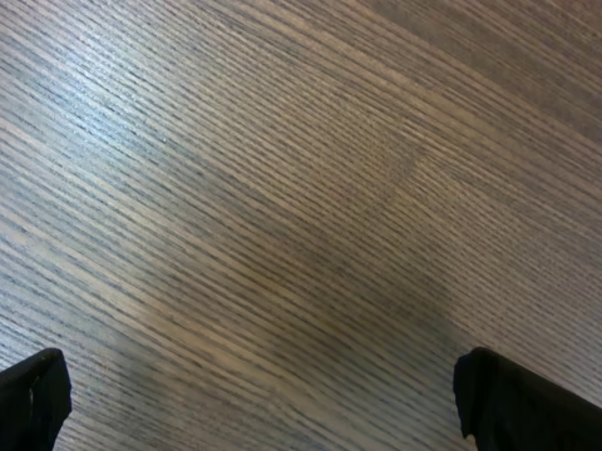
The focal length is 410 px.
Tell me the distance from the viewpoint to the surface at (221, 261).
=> 5.2 inches
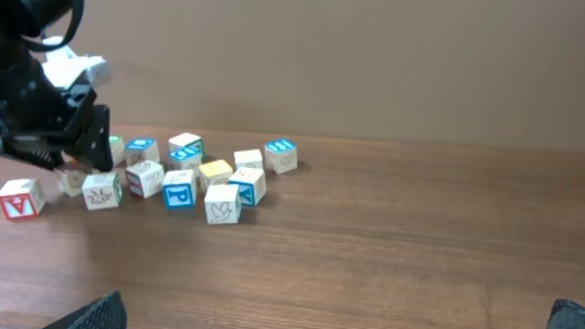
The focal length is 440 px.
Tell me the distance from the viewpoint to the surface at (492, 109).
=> 22.0 inches
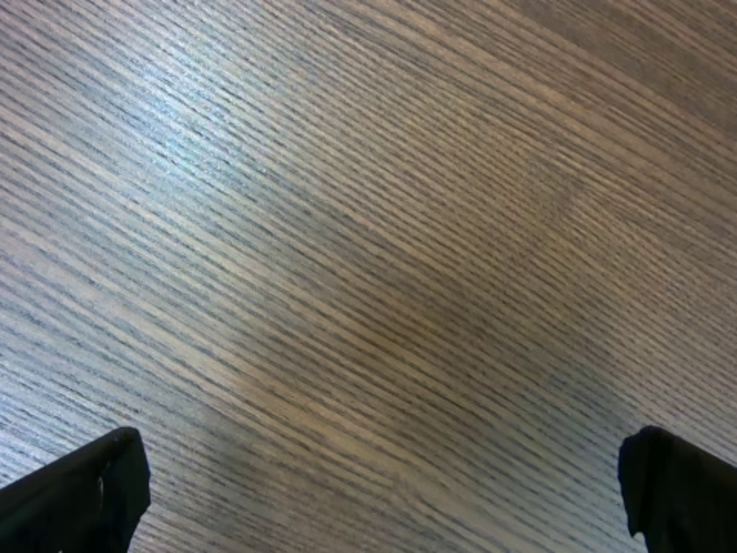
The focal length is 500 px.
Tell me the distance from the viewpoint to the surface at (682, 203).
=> 5.4 inches
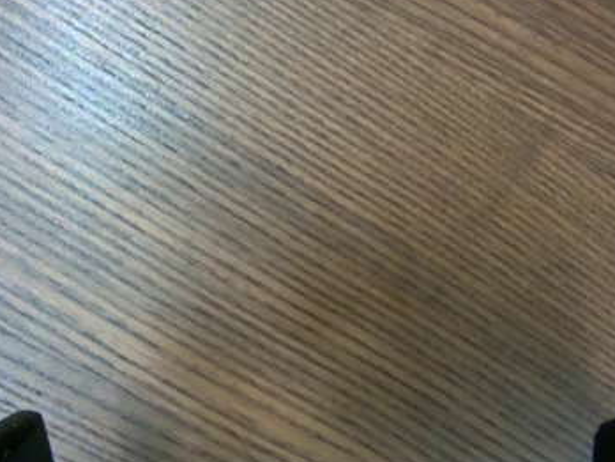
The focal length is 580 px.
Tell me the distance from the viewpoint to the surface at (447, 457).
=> 5.3 inches
